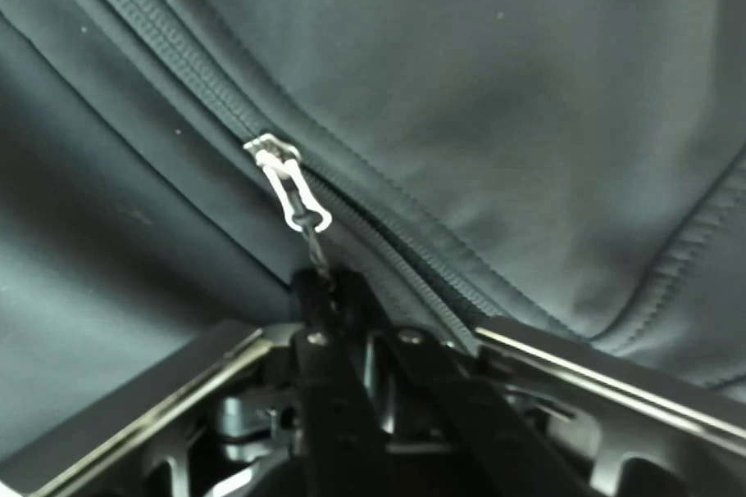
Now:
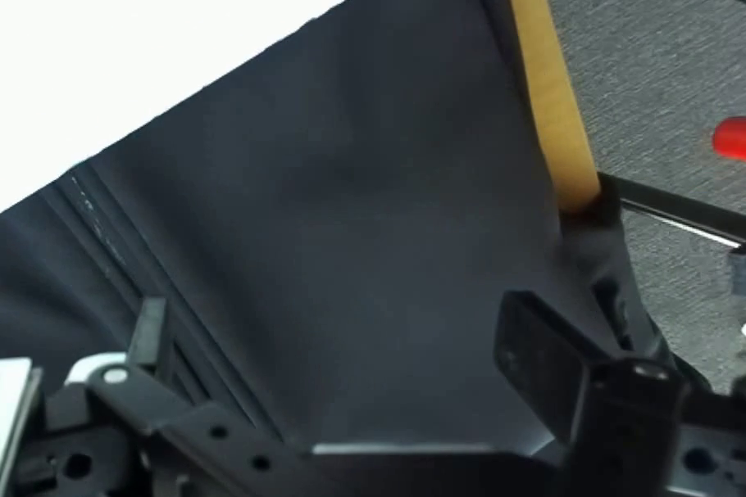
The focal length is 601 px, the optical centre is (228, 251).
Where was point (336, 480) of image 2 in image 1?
on the gripper
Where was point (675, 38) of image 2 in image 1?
out of view
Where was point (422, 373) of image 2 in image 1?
out of view
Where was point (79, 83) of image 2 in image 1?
out of view
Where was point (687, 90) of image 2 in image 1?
out of view
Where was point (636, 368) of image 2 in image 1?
on the gripper
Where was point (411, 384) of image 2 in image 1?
out of view
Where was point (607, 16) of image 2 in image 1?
out of view
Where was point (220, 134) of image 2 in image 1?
out of view
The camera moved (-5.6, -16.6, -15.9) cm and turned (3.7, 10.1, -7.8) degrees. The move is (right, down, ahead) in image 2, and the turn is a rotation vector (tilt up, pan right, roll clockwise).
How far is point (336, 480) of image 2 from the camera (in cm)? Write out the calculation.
In image 1: it moves with the camera, so can't triangulate
Estimated depth ≈ 7.9 cm
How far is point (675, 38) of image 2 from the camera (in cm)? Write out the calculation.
In image 1: out of view, so can't triangulate
Estimated depth ≈ 89.5 cm
